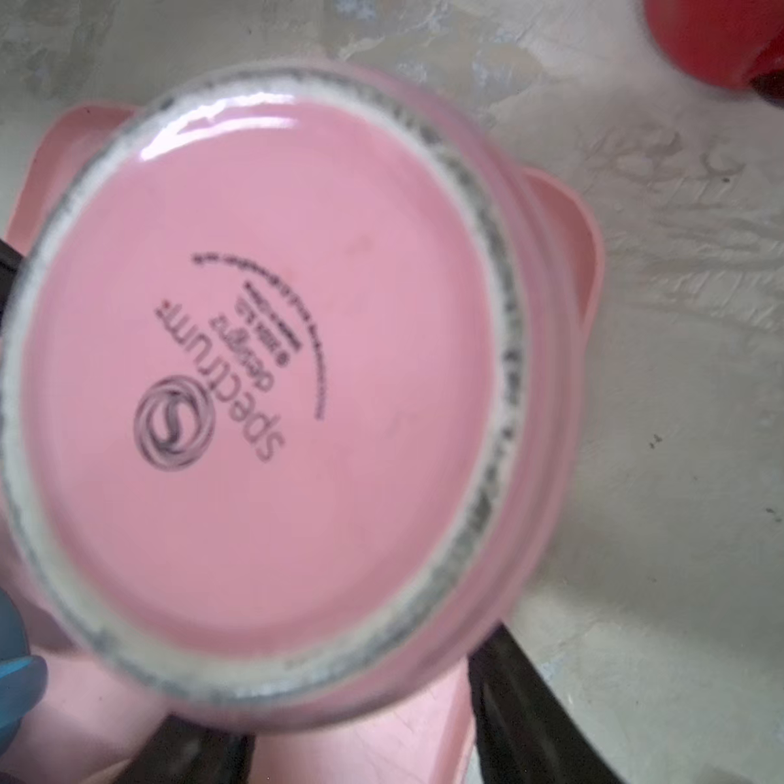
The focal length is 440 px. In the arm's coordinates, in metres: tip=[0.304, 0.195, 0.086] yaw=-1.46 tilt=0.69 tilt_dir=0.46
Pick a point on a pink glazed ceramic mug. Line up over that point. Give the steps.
Pink glazed ceramic mug: at (303, 303)
Spot straight below the gripper: (417, 566)
Offset right in the picture: about 0.001 m
Offset up in the picture: about 0.057 m
Picture right, in the arm's axes = (cos(yaw), sin(yaw)) = (cos(-1.46), sin(-1.46)) = (0.111, -0.994)
Picture up, in the arm's axes = (-sin(yaw), cos(yaw)) = (0.994, 0.111)
Move = offset right * picture right + offset up * picture up = 0.001 * (0.111, -0.994) + 0.057 * (0.994, 0.111) = (0.057, 0.005) m
Goal = tip + move = (0.304, 0.195) + (0.057, 0.005) = (0.361, 0.200) m
Distance to move = sqrt(0.057^2 + 0.005^2) = 0.057 m
Lined up already (within 0.02 m)? 0.057 >= 0.02, so no
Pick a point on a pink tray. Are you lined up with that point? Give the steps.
Pink tray: at (98, 714)
Spot straight below the gripper: (417, 566)
Offset right in the picture: about -0.139 m
Offset up in the picture: about -0.062 m
Picture right, in the arm's axes = (cos(yaw), sin(yaw)) = (cos(-1.46), sin(-1.46)) = (0.111, -0.994)
Picture up, in the arm's axes = (-sin(yaw), cos(yaw)) = (0.994, 0.111)
Move = offset right * picture right + offset up * picture up = -0.139 * (0.111, -0.994) + (-0.062) * (0.994, 0.111) = (-0.077, 0.131) m
Goal = tip + move = (0.304, 0.195) + (-0.077, 0.131) = (0.227, 0.326) m
Distance to move = sqrt((-0.077)^2 + 0.131^2) = 0.152 m
Lined up (within 0.02 m)? 0.152 >= 0.02, so no
